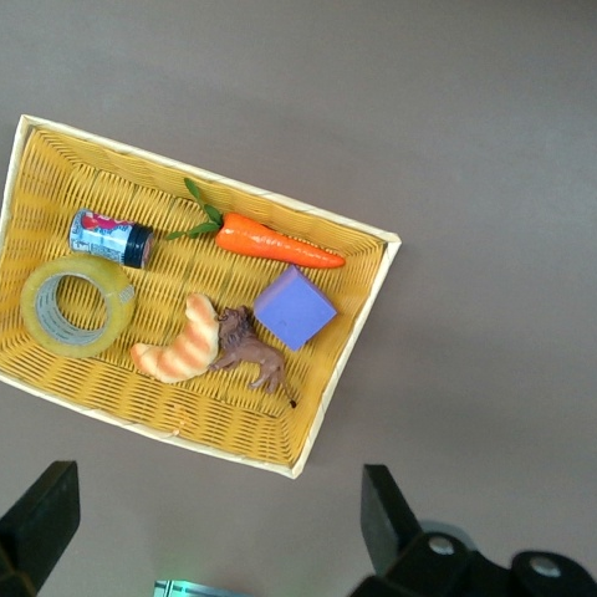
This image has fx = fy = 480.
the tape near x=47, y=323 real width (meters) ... 0.12
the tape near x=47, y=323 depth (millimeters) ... 534
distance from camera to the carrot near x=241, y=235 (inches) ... 20
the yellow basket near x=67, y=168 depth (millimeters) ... 522
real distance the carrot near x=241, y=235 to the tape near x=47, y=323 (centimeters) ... 24
